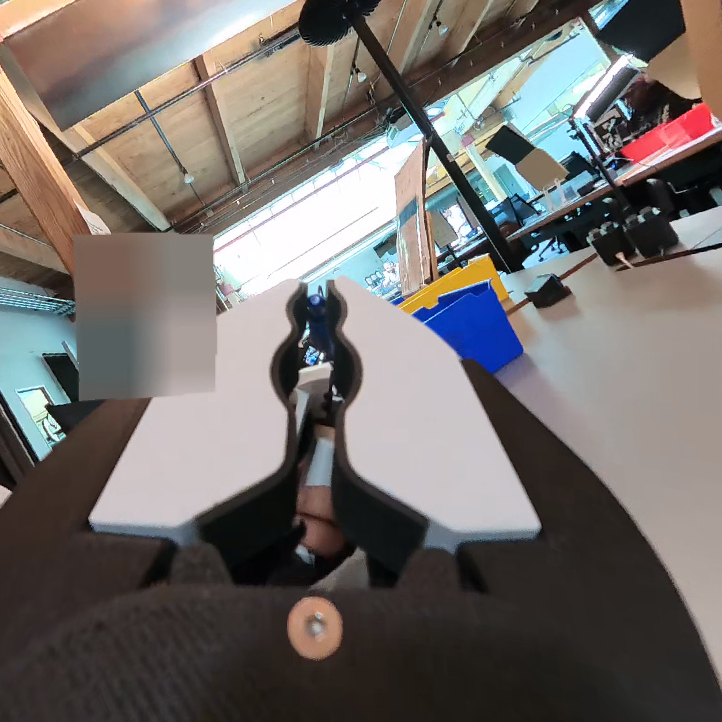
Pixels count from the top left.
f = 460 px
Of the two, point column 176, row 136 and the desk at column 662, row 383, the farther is point column 176, row 136.
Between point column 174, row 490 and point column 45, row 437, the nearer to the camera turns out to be point column 174, row 490.
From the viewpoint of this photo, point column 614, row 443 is 33 centimetres away.
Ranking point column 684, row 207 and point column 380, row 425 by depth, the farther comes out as point column 684, row 207.
